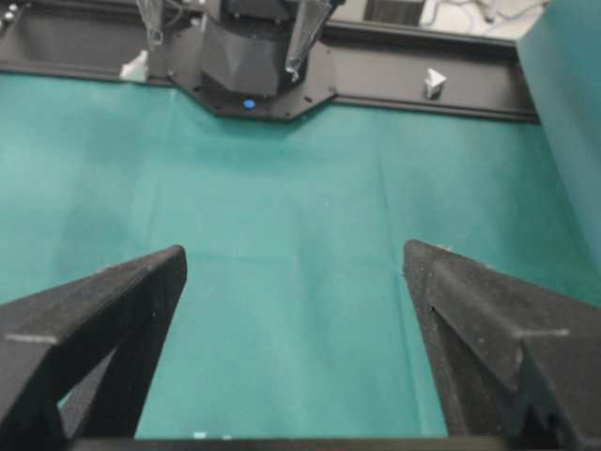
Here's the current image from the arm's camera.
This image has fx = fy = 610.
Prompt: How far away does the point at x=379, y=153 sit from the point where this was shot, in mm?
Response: I'd say 663 mm.

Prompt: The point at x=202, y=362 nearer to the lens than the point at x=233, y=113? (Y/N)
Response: Y

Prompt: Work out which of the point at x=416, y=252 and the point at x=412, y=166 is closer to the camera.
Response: the point at x=416, y=252

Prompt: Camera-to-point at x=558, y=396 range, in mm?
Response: About 80 mm.

